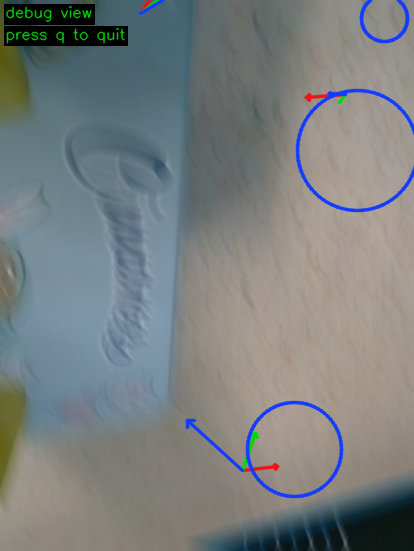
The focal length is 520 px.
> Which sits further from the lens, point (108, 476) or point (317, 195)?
Point (108, 476)
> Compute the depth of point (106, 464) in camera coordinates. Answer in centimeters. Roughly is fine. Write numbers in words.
Thirty-nine centimetres
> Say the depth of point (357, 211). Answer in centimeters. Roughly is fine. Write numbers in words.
Twenty-five centimetres
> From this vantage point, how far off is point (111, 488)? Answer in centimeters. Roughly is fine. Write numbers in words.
Forty-two centimetres
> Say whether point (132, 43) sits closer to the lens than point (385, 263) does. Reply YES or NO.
YES
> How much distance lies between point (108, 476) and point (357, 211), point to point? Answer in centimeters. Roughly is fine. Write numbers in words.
Twenty-eight centimetres
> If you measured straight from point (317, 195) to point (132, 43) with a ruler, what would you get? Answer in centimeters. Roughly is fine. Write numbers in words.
Sixteen centimetres
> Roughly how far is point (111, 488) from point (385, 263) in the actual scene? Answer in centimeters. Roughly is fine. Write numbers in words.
Twenty-eight centimetres
